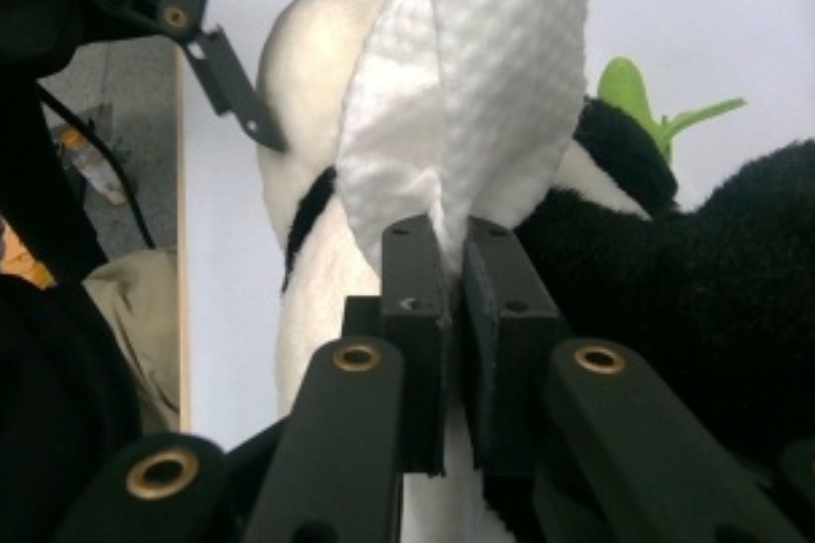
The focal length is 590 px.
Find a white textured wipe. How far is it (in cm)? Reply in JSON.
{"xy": [474, 60], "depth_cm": 8.7}
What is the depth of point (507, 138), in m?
0.096
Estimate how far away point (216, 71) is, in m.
0.171
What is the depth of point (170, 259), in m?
0.409
